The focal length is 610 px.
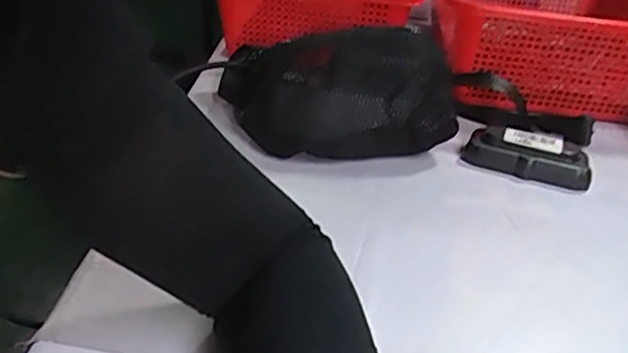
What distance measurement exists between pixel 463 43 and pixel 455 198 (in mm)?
188

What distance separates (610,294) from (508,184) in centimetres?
13.8

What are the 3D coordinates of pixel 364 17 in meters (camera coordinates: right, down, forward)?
(0.054, -0.170, 0.653)

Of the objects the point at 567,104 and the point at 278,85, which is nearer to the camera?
the point at 278,85

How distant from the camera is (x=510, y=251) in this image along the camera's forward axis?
0.45 meters

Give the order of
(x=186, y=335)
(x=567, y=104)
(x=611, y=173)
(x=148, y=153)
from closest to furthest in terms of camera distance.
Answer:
(x=148, y=153) < (x=186, y=335) < (x=611, y=173) < (x=567, y=104)

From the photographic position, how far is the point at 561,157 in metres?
0.52

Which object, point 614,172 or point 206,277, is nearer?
point 206,277

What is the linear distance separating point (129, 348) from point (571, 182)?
0.38m

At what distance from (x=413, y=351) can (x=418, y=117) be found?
0.769ft

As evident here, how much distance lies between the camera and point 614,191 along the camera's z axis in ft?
1.74

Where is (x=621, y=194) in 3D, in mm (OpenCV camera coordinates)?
(266, 15, 528)

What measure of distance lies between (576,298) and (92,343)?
0.30 meters

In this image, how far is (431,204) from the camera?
493 mm

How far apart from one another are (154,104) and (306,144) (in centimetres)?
26.1

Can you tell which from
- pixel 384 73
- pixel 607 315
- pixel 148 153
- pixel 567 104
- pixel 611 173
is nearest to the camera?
pixel 148 153

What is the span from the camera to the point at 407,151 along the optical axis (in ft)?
1.70

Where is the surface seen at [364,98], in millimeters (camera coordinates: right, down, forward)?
(42, -65, 509)

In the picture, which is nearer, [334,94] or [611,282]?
[611,282]

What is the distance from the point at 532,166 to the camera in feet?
1.71

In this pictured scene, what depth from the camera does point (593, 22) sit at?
566mm

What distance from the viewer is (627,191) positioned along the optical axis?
53.2 centimetres

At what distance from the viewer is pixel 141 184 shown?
28.9 centimetres
